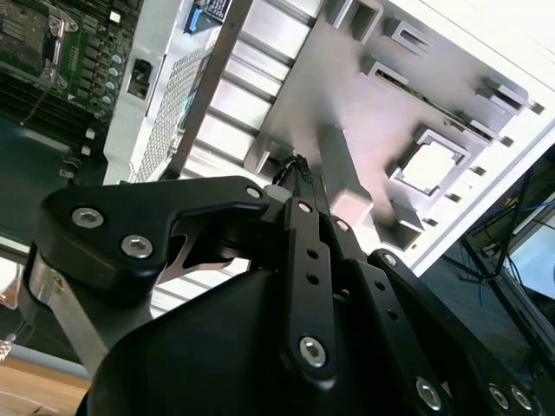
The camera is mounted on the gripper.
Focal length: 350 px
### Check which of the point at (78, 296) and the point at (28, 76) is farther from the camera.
point at (28, 76)

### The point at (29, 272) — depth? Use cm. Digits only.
8.4

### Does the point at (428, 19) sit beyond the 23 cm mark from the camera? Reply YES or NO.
YES

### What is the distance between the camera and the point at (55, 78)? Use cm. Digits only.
32.4

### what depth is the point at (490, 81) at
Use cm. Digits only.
31.9

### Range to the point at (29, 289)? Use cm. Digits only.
8.6

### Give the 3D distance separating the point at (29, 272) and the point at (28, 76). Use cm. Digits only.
32.7

